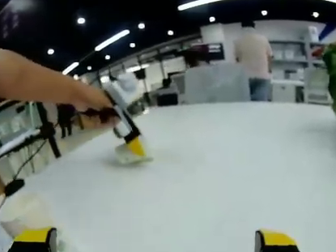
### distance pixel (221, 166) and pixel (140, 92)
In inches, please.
approximately 9.5 inches

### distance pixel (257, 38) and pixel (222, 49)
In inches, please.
approximately 41.6 inches

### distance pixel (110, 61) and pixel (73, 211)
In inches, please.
approximately 256.2 inches

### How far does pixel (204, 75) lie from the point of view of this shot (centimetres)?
approximately 111.1 centimetres

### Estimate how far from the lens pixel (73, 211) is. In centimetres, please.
approximately 26.5 centimetres

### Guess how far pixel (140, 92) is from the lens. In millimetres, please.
approximately 389 millimetres

